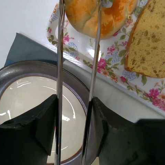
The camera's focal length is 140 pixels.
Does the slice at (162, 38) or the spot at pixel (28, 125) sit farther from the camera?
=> The slice at (162, 38)
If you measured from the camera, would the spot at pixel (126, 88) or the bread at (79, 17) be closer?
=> The bread at (79, 17)
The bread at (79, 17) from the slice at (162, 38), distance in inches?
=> 4.3 inches
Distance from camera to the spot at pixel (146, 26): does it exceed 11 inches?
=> No
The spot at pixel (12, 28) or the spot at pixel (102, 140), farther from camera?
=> The spot at pixel (12, 28)
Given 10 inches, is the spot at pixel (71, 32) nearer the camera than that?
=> Yes
